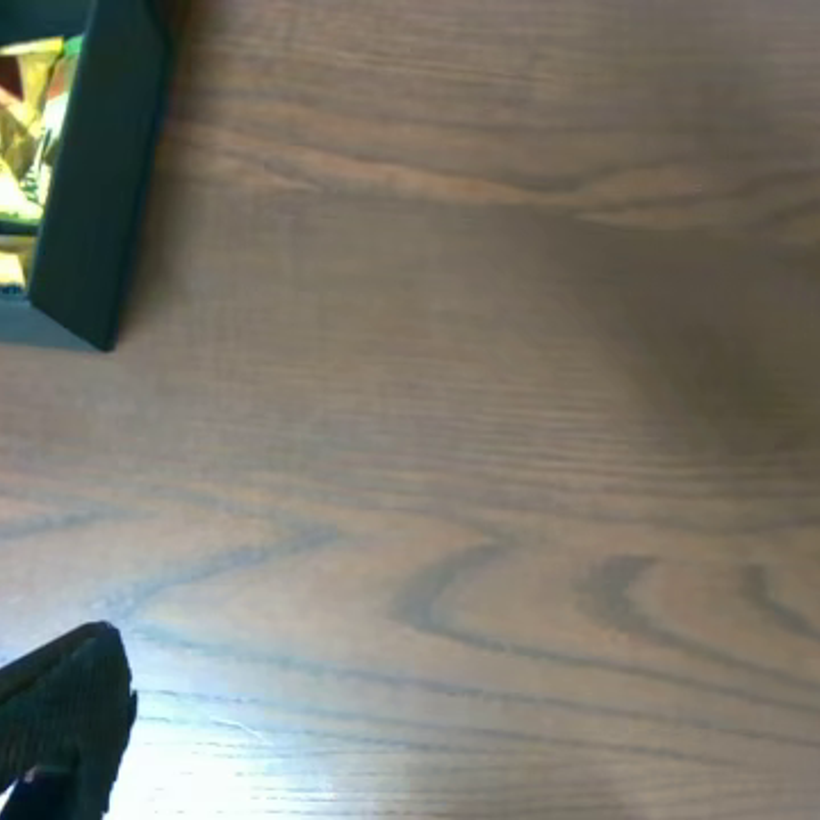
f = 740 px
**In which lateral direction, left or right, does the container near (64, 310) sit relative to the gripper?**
left

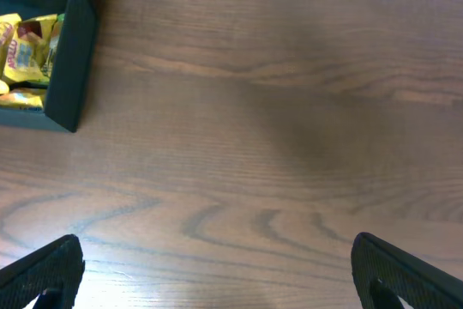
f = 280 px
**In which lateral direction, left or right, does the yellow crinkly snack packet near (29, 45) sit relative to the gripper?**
left

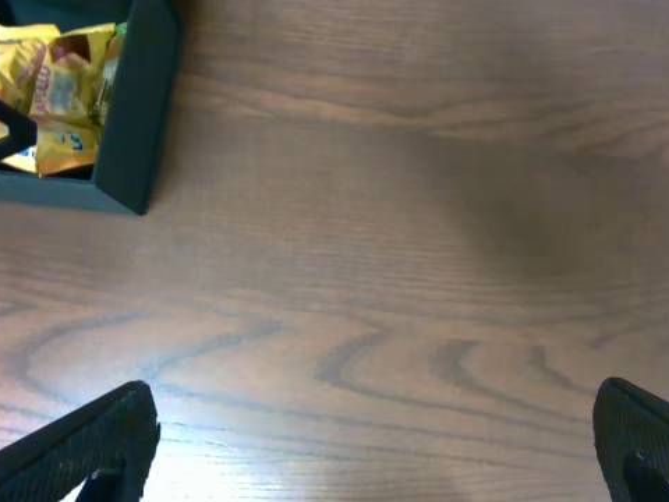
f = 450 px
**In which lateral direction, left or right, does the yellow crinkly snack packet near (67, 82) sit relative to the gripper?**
left

